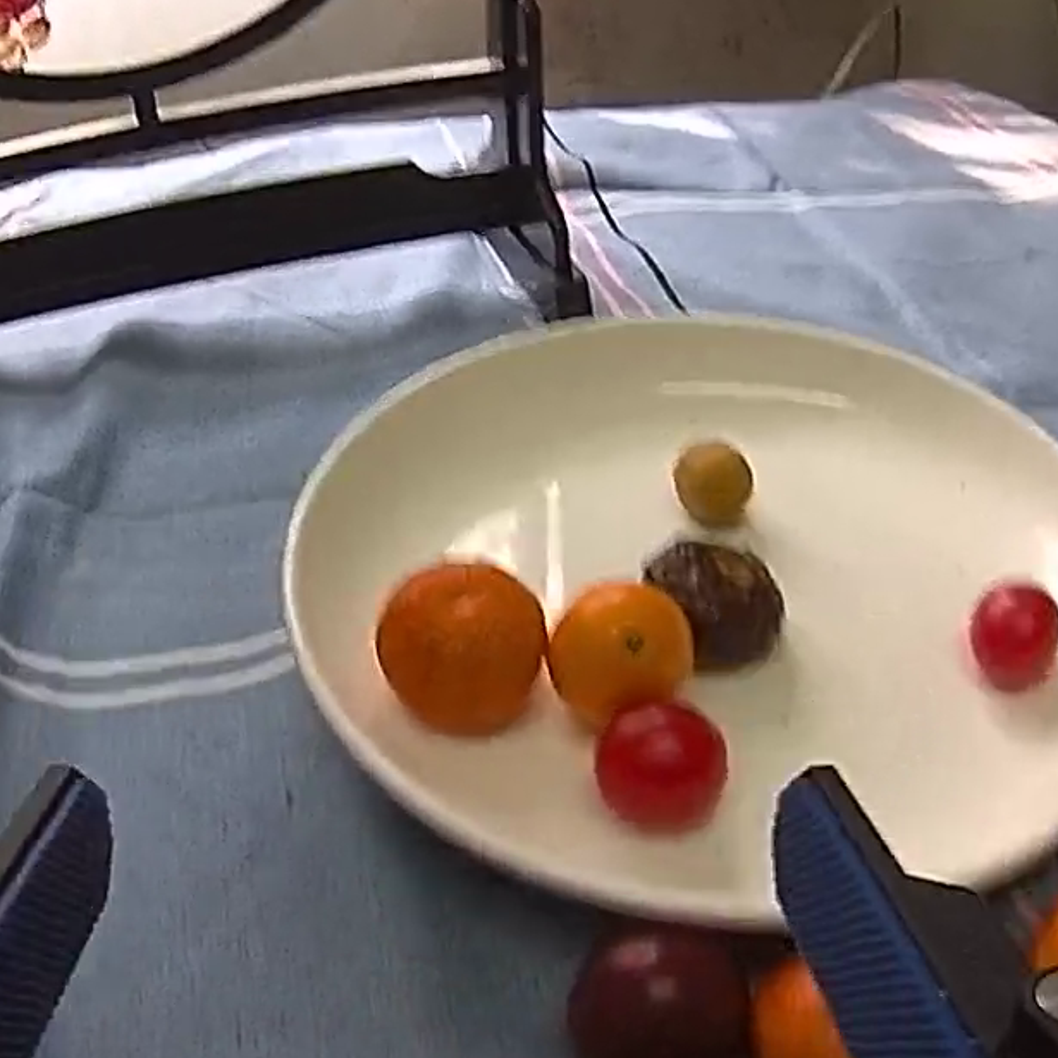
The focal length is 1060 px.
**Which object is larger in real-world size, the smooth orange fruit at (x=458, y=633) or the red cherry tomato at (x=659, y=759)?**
The smooth orange fruit.

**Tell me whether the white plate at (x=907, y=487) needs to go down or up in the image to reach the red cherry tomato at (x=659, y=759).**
Down.

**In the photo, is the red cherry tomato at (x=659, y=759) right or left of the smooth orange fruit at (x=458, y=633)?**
Right.

